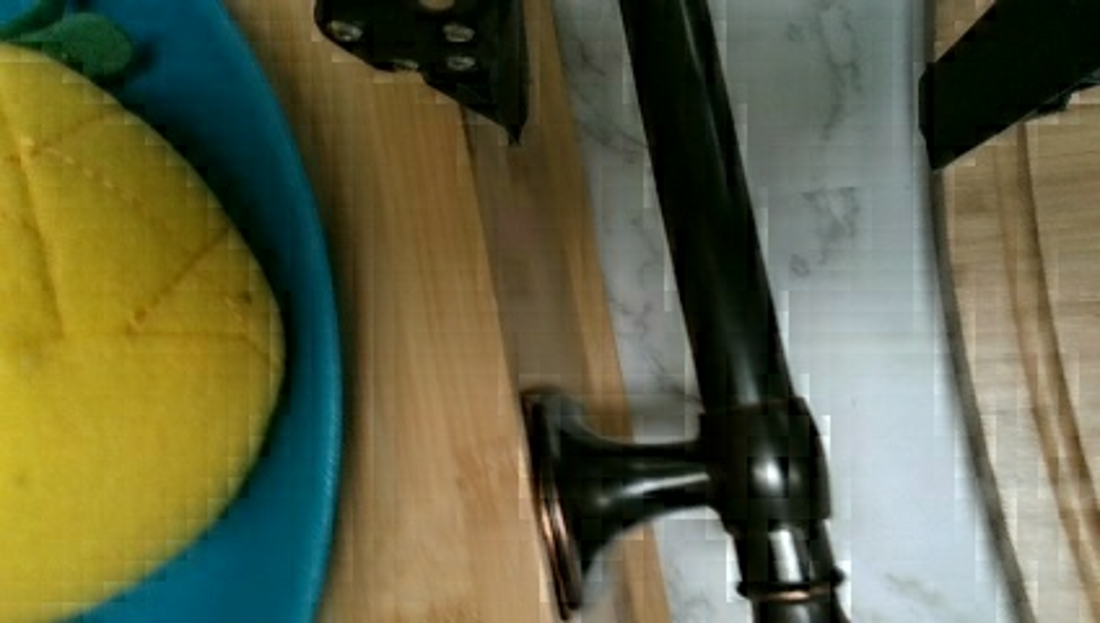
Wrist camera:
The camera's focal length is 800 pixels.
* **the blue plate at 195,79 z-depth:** 15.7 cm
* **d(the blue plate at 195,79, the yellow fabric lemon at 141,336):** 7.1 cm
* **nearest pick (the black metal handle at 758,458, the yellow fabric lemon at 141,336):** the yellow fabric lemon
